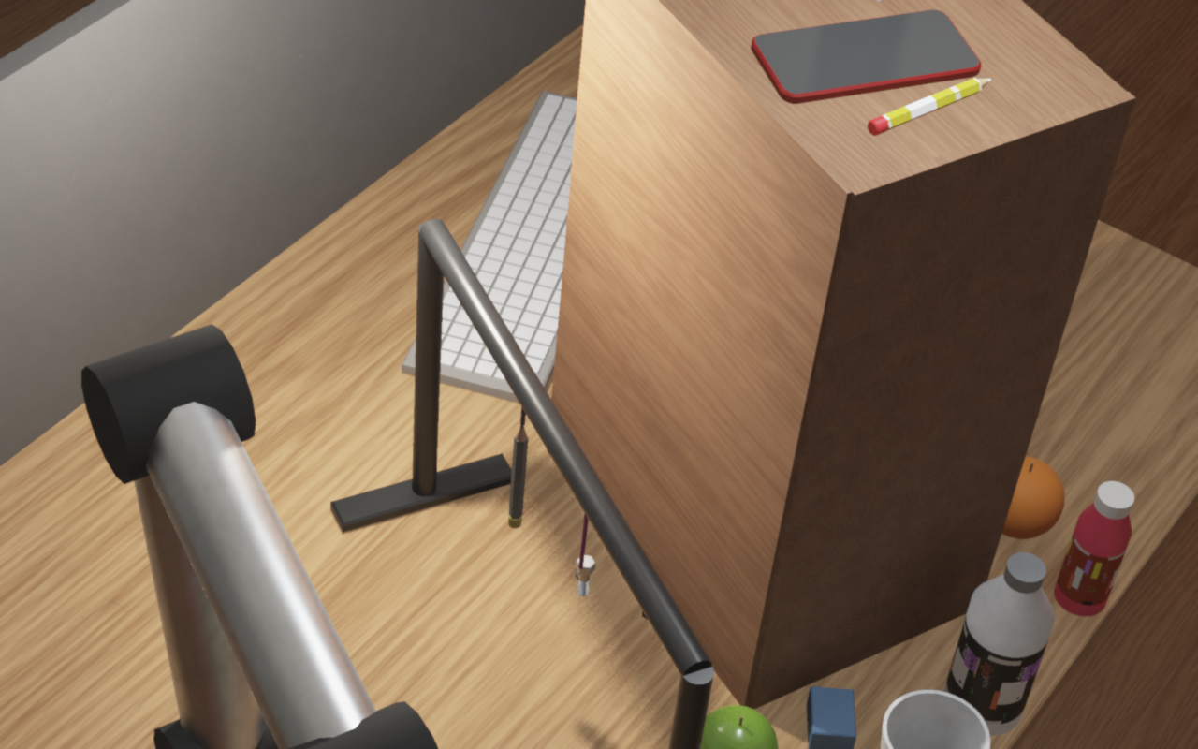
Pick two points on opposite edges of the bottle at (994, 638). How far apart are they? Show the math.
True span ~ 6.4 cm
Edge pixels: (962, 628), (1042, 655)
Apparent span = sqrt((1042 - 962)**2 + (655 - 628)**2) = 84 px
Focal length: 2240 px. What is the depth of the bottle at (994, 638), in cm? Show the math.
Depth = focal length * true span / apparent span = 2240 * 6.4 / 84 = 170.7 cm
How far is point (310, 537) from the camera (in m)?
1.899
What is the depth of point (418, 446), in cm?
188.4
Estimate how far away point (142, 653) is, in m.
1.799
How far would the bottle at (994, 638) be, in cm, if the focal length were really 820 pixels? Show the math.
Depth = focal length * true span / apparent span = 820 * 6.4 / 84 = 62.5 cm
